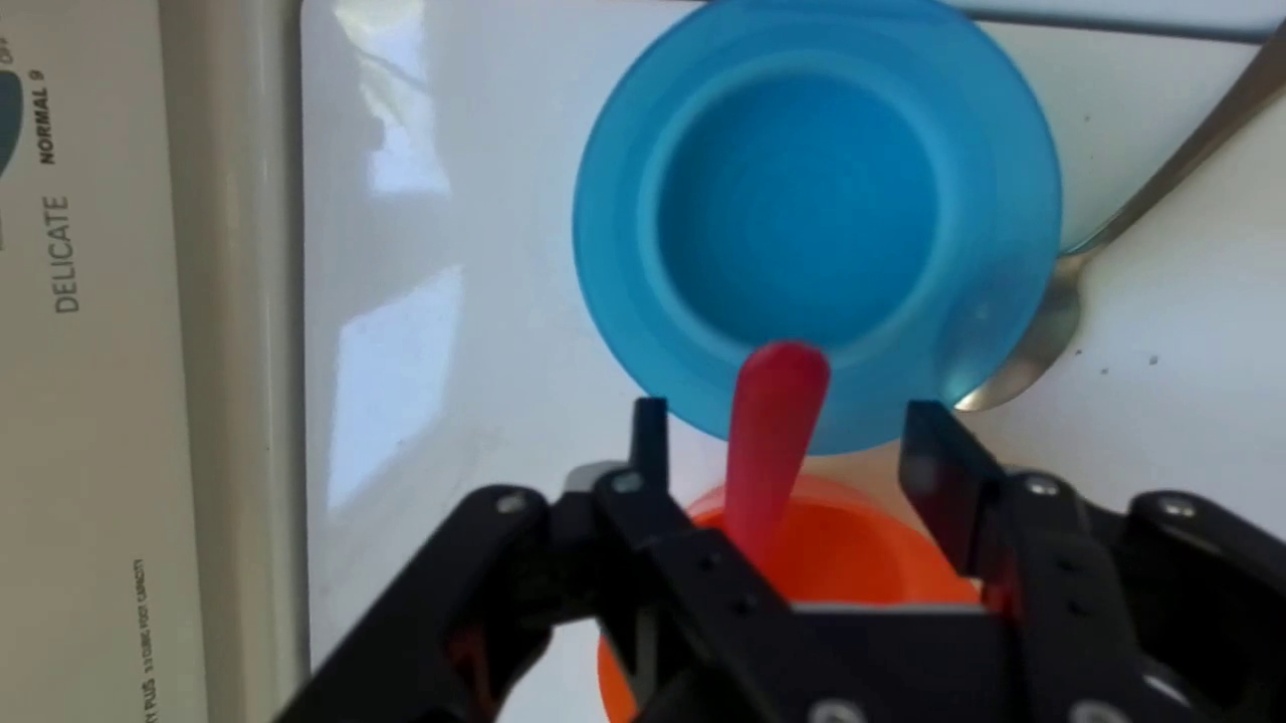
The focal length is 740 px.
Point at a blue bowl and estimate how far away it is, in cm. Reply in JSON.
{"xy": [819, 194], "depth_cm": 22.1}
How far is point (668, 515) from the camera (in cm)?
11.2
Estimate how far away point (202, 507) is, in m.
0.263
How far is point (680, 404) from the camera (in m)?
0.220
